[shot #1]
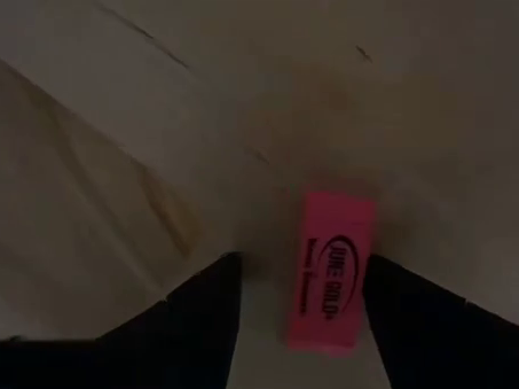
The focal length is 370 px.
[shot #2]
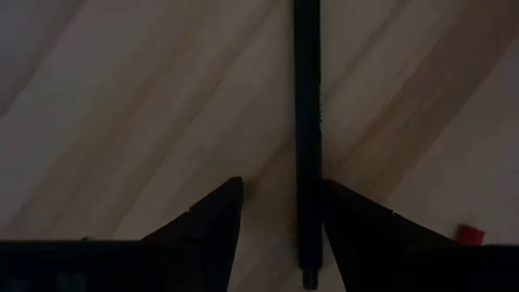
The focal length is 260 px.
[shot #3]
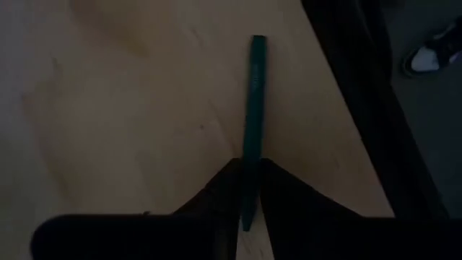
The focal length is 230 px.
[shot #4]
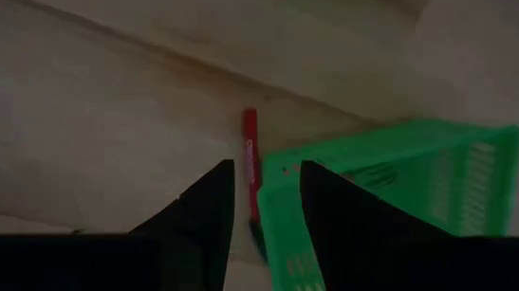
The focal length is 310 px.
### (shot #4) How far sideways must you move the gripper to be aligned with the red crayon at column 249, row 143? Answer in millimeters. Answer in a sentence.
Compared with the fingertips, the red crayon at column 249, row 143 sits off to the side by 6 mm left.

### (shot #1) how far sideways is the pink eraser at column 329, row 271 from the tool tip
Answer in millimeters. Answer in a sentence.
I need to move sideways to line up with the pink eraser at column 329, row 271, and the move is 5 mm right.

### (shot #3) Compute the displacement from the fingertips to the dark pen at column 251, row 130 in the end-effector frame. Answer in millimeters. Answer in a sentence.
In the end effector's own frame, reaching the dark pen at column 251, row 130 takes a move of 2 mm left, 22 mm up and 3 mm back.

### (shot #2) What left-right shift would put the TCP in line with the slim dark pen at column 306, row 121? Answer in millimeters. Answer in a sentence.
The left/right displacement of the slim dark pen at column 306, row 121 relative to the tool tip is 8 mm right.

